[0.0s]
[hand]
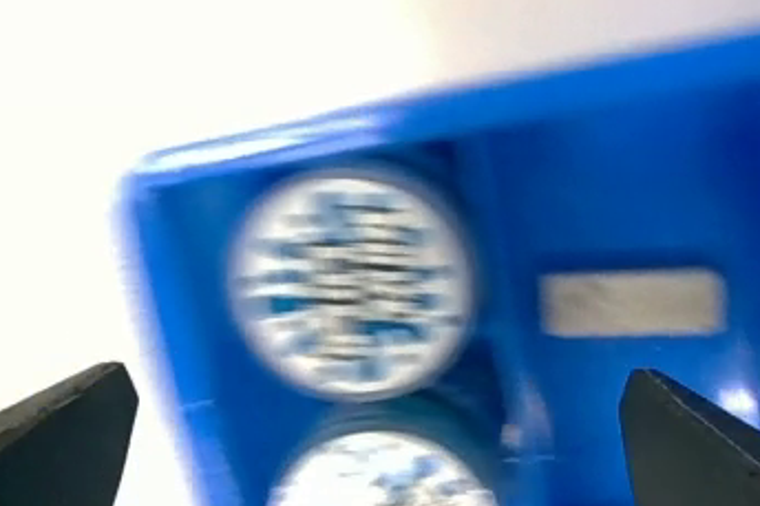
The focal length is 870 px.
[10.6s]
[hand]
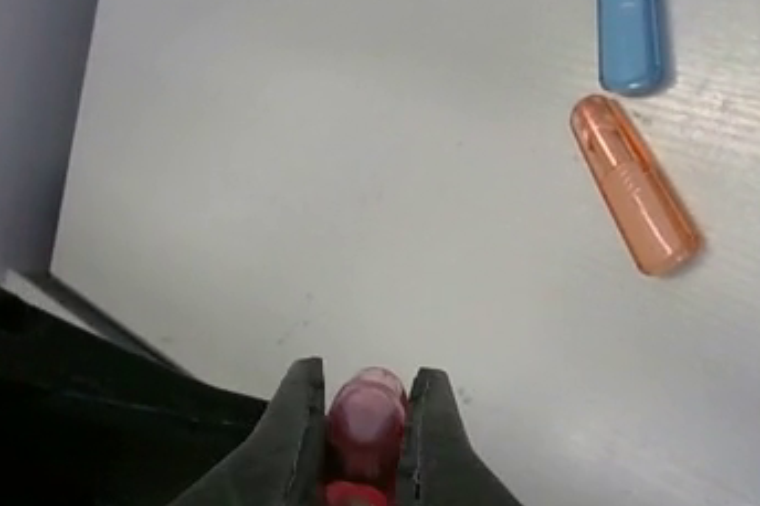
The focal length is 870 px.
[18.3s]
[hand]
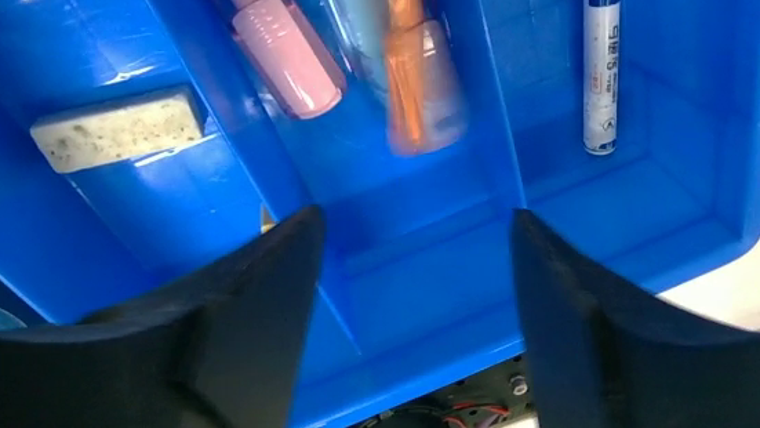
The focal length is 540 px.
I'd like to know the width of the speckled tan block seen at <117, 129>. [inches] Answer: My estimate is 0.8 in.
